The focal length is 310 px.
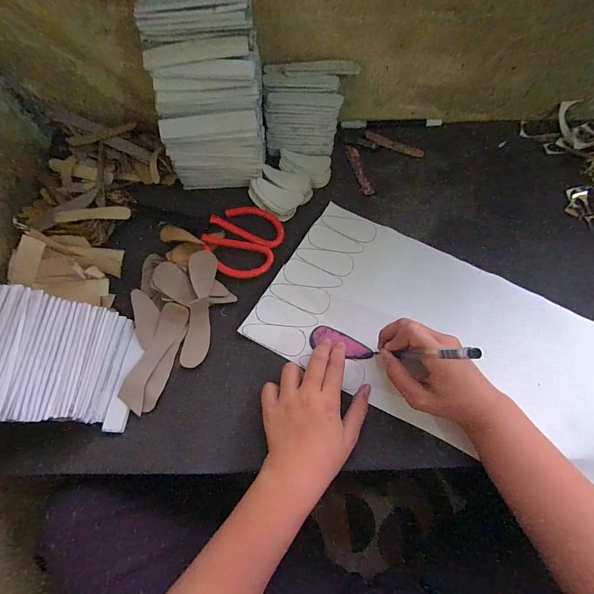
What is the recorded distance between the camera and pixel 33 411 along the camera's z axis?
0.268m

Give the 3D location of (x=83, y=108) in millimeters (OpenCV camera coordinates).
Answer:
(-285, -251, 419)

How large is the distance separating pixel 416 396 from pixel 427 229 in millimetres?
221

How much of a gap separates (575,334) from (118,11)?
0.604 m

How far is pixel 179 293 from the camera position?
0.360 metres

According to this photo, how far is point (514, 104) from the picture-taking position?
1.435 feet

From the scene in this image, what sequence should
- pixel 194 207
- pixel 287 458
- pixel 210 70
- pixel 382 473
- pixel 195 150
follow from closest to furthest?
pixel 287 458 < pixel 210 70 < pixel 195 150 < pixel 194 207 < pixel 382 473

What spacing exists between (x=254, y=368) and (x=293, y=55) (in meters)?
0.359

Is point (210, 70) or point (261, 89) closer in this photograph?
point (210, 70)

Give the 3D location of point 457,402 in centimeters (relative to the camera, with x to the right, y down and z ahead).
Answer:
(14.4, 9.5, 28.2)

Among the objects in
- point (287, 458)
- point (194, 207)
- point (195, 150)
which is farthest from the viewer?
point (194, 207)

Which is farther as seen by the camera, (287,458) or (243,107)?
(243,107)

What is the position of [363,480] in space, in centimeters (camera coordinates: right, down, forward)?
(9.8, 27.2, 46.5)

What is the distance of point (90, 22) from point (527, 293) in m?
0.577

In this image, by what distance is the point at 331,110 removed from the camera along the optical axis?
385 mm

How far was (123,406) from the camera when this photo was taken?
0.327 m

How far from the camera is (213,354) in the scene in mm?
348

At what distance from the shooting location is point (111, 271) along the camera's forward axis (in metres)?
0.371

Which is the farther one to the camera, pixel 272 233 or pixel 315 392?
pixel 272 233

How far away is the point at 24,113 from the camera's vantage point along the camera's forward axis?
0.418 metres

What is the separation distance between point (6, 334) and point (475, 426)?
411 mm

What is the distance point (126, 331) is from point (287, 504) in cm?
23.9

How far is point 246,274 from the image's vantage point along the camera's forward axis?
379 mm
